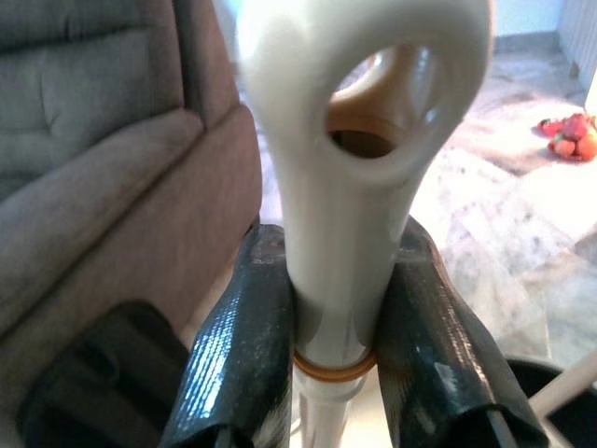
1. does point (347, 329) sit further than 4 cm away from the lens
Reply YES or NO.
YES
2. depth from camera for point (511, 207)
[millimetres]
1244 mm
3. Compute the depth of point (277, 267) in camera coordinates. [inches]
2.9 in
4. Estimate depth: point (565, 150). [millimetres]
1379 mm
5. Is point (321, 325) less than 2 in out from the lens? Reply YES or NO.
NO
